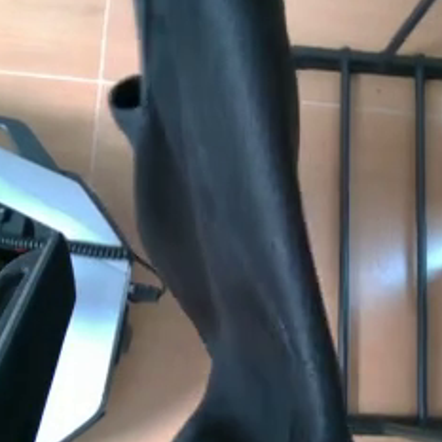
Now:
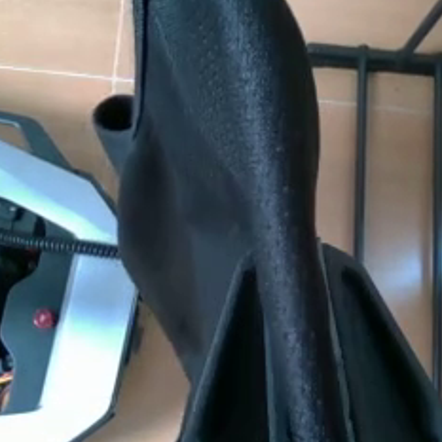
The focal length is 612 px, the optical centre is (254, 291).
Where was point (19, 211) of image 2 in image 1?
[8, 212]
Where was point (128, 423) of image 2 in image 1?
[116, 424]
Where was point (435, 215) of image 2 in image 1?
[418, 215]
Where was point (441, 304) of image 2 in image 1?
[425, 302]
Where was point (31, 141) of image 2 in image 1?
[19, 143]
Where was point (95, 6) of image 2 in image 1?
[81, 10]
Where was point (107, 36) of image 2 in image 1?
[92, 40]
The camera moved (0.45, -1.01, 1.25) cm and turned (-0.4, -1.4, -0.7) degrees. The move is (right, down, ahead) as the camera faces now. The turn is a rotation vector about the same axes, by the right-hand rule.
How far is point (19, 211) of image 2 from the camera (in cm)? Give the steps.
Same point in image 1: (8, 212)
Lens distortion: small
Corrected for the turn = (8, 212) rotated by (0.4, 1.4, 0.7) degrees = (26, 206)
Parallax in x = 26 - 19 = 7 px, too small to triangulate
Depth by eye ≈ 92.8 cm
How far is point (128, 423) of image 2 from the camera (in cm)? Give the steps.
Same point in image 1: (116, 424)
Lens distortion: small
Corrected for the turn = (116, 424) rotated by (0.4, 1.4, 0.7) degrees = (130, 417)
Parallax in y = 417 - 423 = -6 px, too small to triangulate
Depth by eye ≈ 106.9 cm
